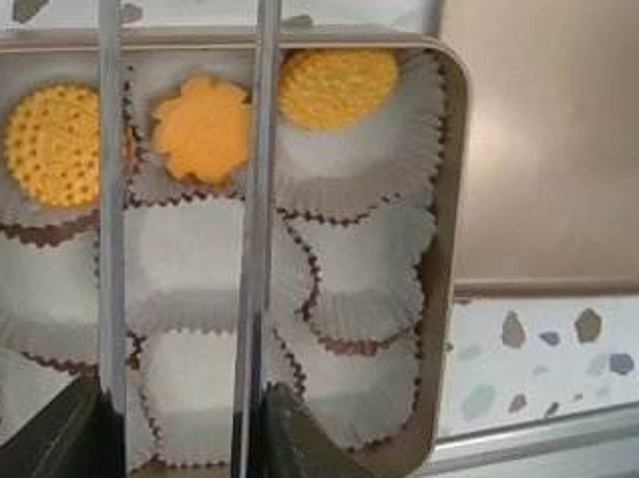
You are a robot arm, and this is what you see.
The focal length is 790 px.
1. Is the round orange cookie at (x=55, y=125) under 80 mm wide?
yep
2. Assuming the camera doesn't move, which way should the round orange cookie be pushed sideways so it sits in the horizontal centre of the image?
right
